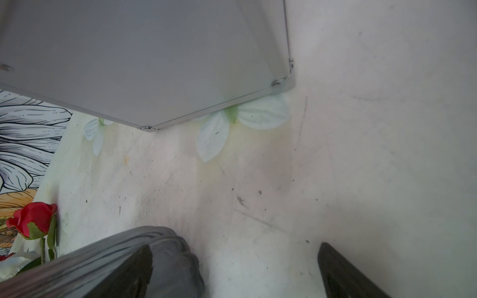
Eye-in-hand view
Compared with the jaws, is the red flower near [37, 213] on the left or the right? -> Left
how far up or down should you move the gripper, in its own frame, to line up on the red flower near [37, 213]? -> 136 millimeters down
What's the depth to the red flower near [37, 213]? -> 305 millimeters
